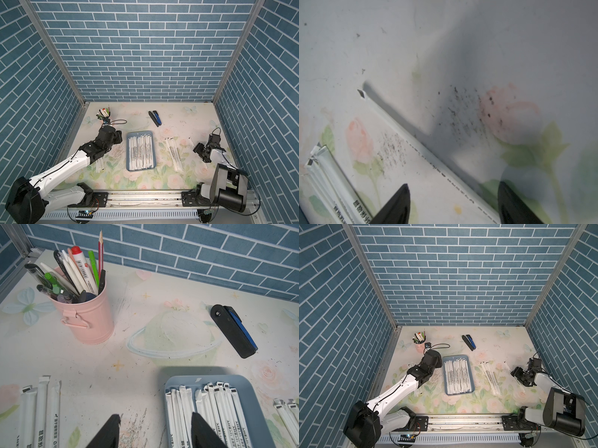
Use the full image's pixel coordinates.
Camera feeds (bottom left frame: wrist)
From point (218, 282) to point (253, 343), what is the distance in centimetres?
27.9

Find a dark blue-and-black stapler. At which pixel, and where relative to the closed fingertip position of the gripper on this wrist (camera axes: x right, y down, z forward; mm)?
[234, 332], offset (225, -63, 239)

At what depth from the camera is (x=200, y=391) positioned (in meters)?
0.252

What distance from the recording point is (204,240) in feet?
1.302

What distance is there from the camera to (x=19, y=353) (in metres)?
0.260

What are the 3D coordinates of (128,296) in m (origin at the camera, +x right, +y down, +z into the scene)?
(-0.060, -0.107, 0.378)

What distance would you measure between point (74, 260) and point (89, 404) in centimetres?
23.4

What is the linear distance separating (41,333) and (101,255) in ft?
0.685

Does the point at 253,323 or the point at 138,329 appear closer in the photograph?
the point at 138,329

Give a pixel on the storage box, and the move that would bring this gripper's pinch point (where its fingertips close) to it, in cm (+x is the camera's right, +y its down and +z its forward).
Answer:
(251,390), offset (21.1, 5.2, 15.8)

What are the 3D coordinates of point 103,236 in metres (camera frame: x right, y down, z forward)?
(-0.142, -0.290, 0.419)

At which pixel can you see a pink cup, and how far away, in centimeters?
(88, 320), 22.8 centimeters

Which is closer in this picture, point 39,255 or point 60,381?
point 60,381

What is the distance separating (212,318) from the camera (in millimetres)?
379

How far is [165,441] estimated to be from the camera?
214 millimetres

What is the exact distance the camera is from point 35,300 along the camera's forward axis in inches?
12.93

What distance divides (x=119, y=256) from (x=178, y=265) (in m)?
0.208

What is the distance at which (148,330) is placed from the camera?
32.7 cm

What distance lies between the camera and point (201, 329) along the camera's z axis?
1.159ft

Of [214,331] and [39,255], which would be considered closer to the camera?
[214,331]
